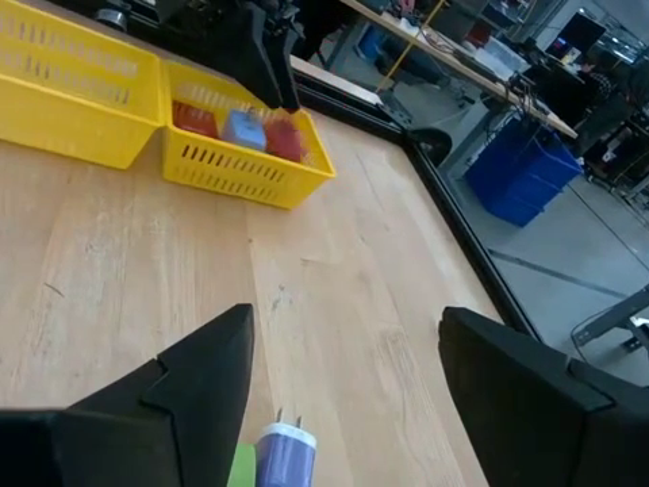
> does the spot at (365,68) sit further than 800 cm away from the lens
No
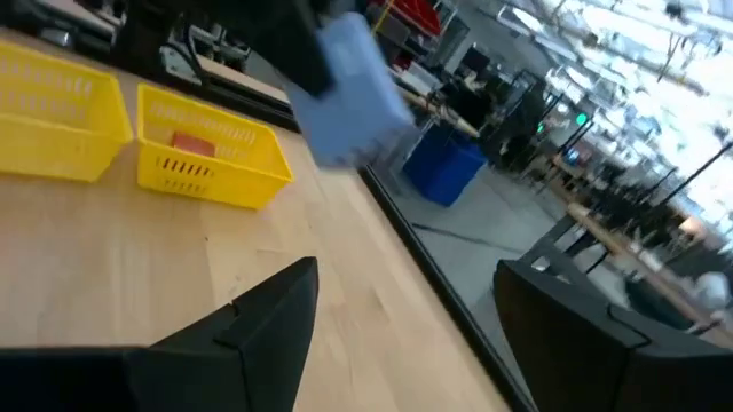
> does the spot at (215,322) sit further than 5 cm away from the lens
Yes
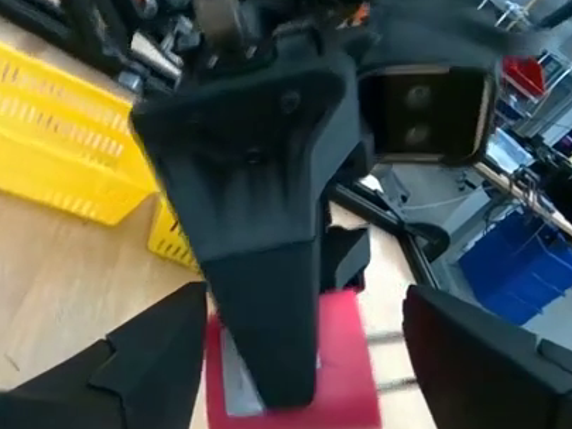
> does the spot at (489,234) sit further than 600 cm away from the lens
No
